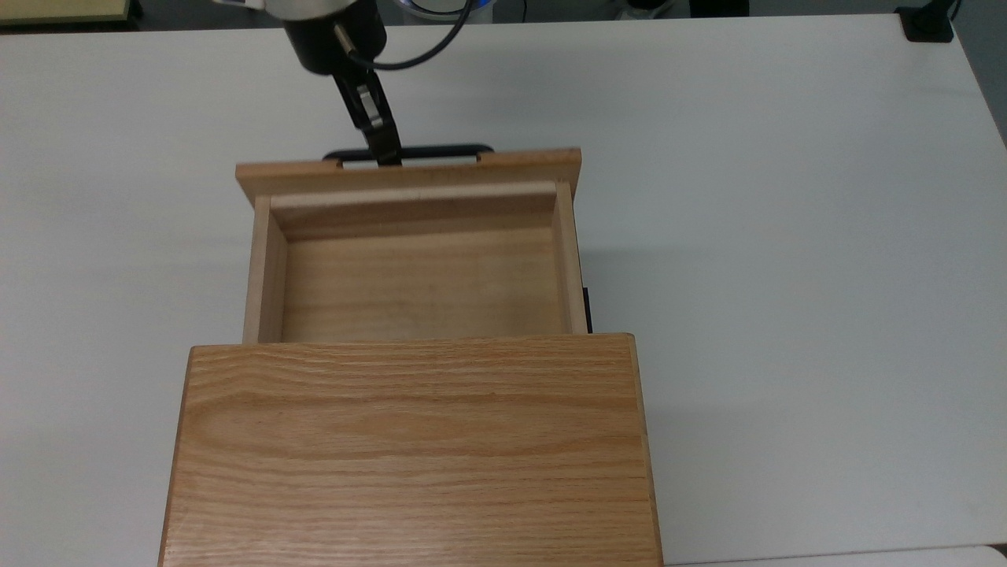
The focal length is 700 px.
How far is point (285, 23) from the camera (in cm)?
53.6
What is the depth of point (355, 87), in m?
0.568
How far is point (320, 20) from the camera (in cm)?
53.4
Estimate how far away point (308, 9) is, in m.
0.503
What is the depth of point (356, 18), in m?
0.530
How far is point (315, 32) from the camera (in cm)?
52.6
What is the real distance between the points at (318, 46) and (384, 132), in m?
0.085
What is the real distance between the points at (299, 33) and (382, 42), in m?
0.067
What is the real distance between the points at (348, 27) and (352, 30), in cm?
0.4
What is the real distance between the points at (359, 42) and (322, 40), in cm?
2.9
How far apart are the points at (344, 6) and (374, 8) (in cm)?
3.2
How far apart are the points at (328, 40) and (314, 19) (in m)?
0.025
